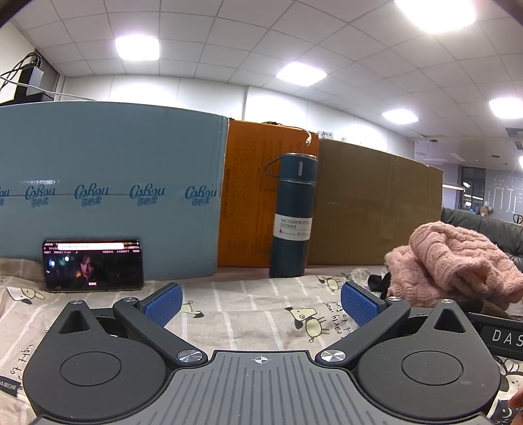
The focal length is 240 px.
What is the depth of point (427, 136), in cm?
438.4
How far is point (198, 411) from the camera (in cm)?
4.0
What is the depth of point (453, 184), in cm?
488.3
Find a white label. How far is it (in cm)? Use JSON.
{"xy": [293, 216], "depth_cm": 41.3}
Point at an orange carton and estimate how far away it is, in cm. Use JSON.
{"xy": [248, 203], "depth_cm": 45.0}
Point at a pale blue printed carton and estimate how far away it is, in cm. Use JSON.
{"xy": [108, 193], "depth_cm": 30.2}
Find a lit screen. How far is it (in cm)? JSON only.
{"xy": [93, 265], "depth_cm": 28.8}
